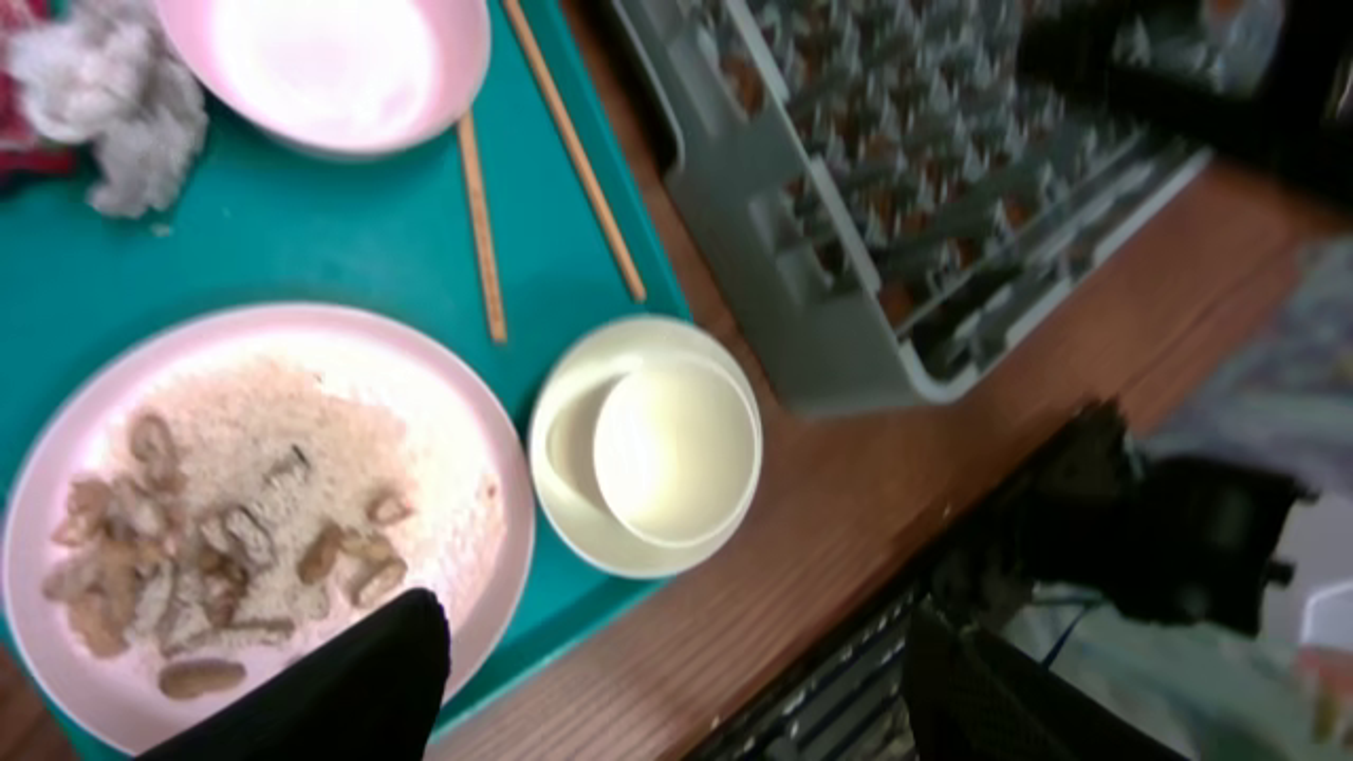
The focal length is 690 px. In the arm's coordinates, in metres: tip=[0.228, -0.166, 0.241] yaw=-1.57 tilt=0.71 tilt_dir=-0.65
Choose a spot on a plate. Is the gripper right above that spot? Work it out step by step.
Plate: pixel (341, 341)
Spot straight below the gripper: (425, 495)
Gap right in the picture ≈ -0.038 m
Gap up in the picture ≈ 0.066 m
Picture right, in the arm's axes = (cos(yaw), sin(yaw)) = (cos(-1.57), sin(-1.57)) = (0.001, -1.000)
Picture up, in the arm's axes = (-sin(yaw), cos(yaw)) = (1.000, 0.001)
Move = gap right · picture right + gap up · picture up = -0.038 · (0.001, -1.000) + 0.066 · (1.000, 0.001) = (0.066, 0.038) m
New position = tip + move = (0.228, -0.166) + (0.066, 0.038) = (0.294, -0.128) m
Distance to move = √(0.066² + 0.038²) = 0.076 m
Lined up (within 0.02 m)? 0.076 ≥ 0.02, so no
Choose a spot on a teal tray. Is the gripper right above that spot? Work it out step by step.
Teal tray: pixel (292, 229)
Spot straight below the gripper: (425, 495)
Gap right in the picture ≈ -0.059 m
Gap up in the picture ≈ 0.116 m
Picture right, in the arm's axes = (cos(yaw), sin(yaw)) = (cos(-1.57), sin(-1.57)) = (0.001, -1.000)
Picture up, in the arm's axes = (-sin(yaw), cos(yaw)) = (1.000, 0.001)
Move = gap right · picture right + gap up · picture up = -0.059 · (0.001, -1.000) + 0.116 · (1.000, 0.001) = (0.116, 0.059) m
New position = tip + move = (0.228, -0.166) + (0.116, 0.059) = (0.344, -0.107) m
Distance to move = √(0.116² + 0.059²) = 0.130 m
Lined up (within 0.02 m)? 0.130 ≥ 0.02, so no
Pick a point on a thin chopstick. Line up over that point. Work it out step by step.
Thin chopstick: pixel (631, 282)
Spot straight below the gripper: (425, 495)
Gap right in the picture ≈ 0.099 m
Gap up in the picture ≈ 0.110 m
Picture right, in the arm's axes = (cos(yaw), sin(yaw)) = (cos(-1.57), sin(-1.57)) = (0.001, -1.000)
Picture up, in the arm's axes = (-sin(yaw), cos(yaw)) = (1.000, 0.001)
Move = gap right · picture right + gap up · picture up = 0.099 · (0.001, -1.000) + 0.110 · (1.000, 0.001) = (0.110, -0.099) m
New position = tip + move = (0.228, -0.166) + (0.110, -0.099) = (0.338, -0.265) m
Distance to move = √(0.110² + (-0.099)²) = 0.148 m
Lined up already (within 0.02 m)? 0.148 ≥ 0.02, so no
